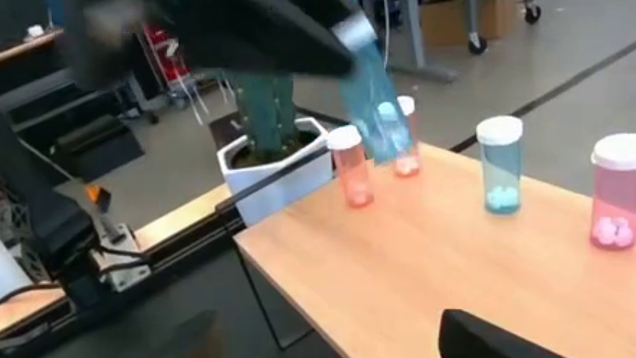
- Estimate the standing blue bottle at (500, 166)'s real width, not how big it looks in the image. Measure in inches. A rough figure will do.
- Around 1 in.
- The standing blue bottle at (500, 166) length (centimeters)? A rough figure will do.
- Around 7 cm.
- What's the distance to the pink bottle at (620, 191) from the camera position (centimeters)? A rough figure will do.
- Around 25 cm.
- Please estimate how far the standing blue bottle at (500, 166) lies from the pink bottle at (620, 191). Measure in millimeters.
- Around 71 mm.
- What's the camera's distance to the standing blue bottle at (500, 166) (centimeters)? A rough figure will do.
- Around 30 cm.
